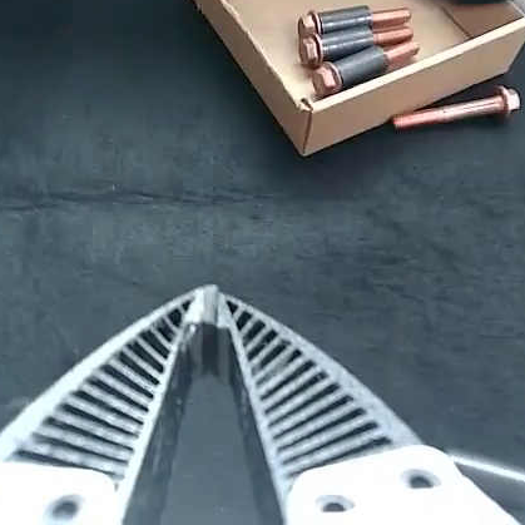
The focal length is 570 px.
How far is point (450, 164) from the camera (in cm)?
31.2
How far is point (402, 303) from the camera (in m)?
0.269
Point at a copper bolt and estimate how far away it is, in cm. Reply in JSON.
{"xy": [505, 102], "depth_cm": 32.2}
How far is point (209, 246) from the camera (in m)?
0.265
